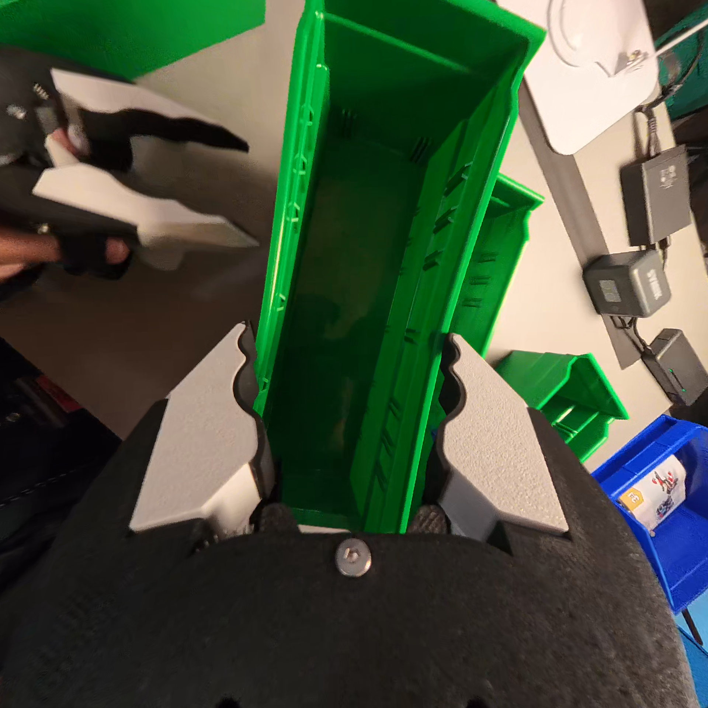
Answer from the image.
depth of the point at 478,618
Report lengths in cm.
4.4 cm
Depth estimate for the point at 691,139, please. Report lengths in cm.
135.2 cm
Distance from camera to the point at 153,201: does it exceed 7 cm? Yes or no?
yes
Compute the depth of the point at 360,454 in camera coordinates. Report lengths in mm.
241 mm
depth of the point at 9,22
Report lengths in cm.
17.1 cm
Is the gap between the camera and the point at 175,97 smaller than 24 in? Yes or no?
yes
